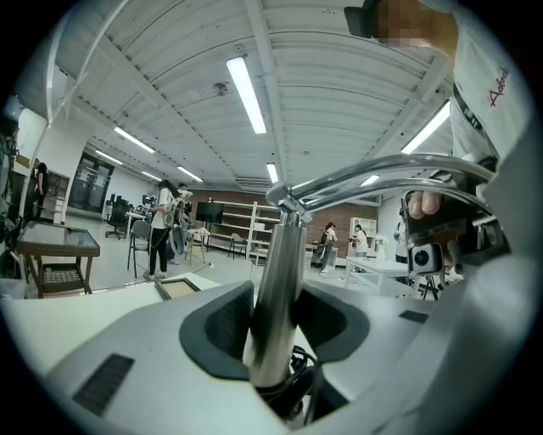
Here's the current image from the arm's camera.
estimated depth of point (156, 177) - 4.04 metres.
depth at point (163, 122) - 1.92 metres.
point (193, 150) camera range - 3.09 metres.
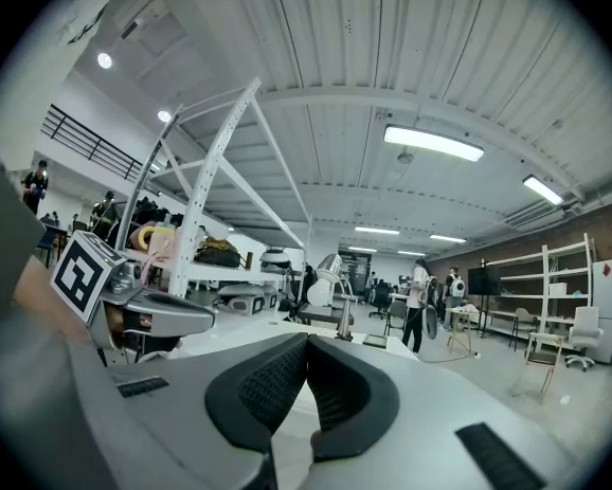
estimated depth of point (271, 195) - 1.67 metres.
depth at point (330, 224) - 4.73 metres.
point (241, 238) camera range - 5.03 metres.
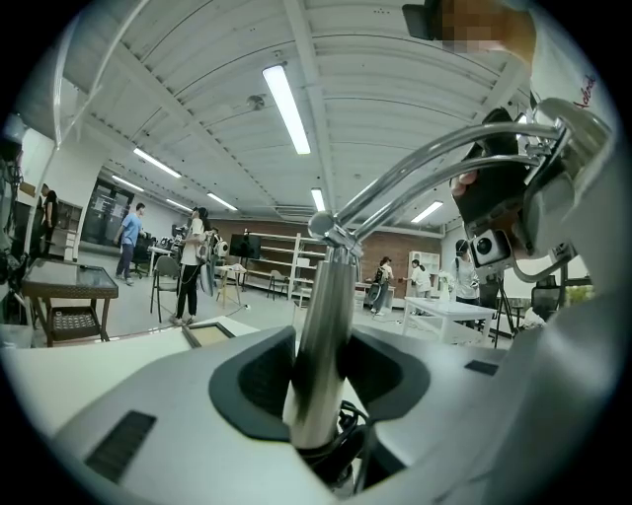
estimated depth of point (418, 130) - 1.39 metres.
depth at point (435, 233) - 4.06 metres.
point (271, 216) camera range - 4.90 metres.
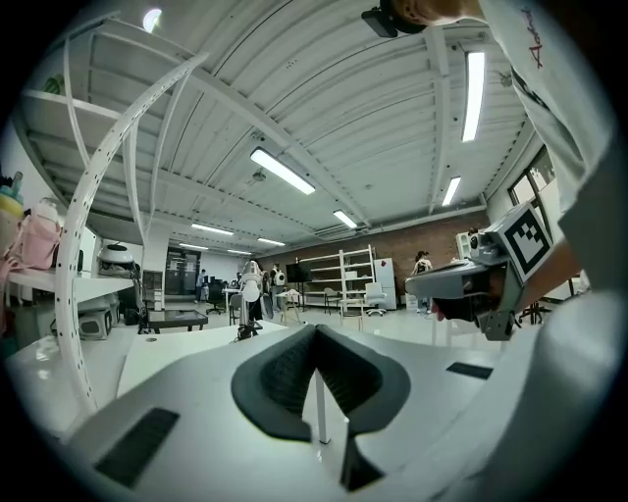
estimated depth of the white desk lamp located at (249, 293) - 0.40 metres.
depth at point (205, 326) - 2.66 metres.
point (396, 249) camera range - 4.23 metres.
